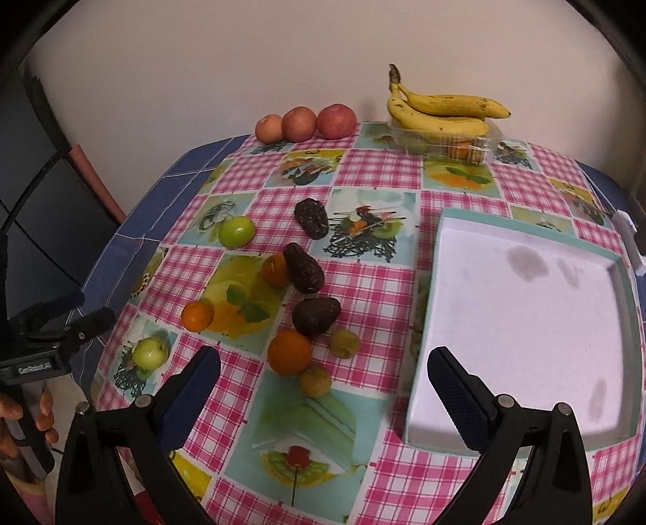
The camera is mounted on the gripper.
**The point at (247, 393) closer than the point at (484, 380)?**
No.

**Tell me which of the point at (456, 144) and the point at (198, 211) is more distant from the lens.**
The point at (198, 211).

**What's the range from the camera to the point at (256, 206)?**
354 mm.

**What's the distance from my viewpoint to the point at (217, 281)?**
288 mm.

